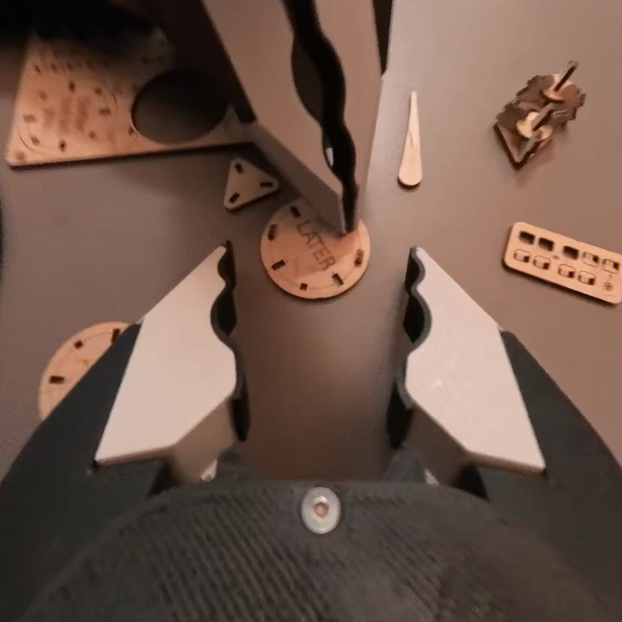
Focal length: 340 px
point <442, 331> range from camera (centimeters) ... 9
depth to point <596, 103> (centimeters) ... 17
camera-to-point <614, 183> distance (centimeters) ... 16
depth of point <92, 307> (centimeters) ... 16
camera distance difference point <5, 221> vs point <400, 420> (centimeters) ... 9
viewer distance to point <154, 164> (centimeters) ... 17
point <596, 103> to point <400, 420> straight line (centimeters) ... 22
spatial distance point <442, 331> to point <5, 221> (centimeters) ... 21
